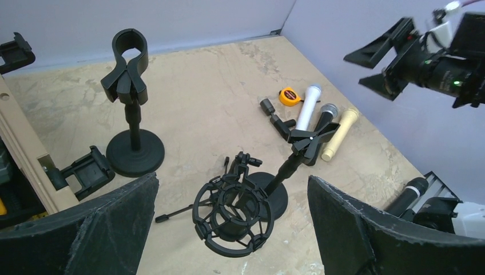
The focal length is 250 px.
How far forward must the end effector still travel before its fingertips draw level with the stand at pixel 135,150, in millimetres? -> Around 227 mm.
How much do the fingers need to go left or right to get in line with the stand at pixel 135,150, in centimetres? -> Left by 21.0 cm.
